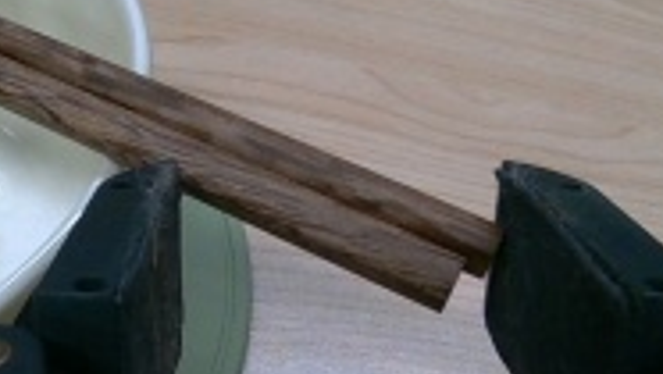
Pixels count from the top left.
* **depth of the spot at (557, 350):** 9cm
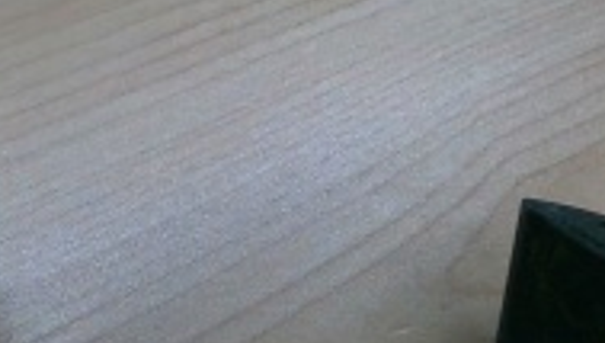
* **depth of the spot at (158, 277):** 10cm
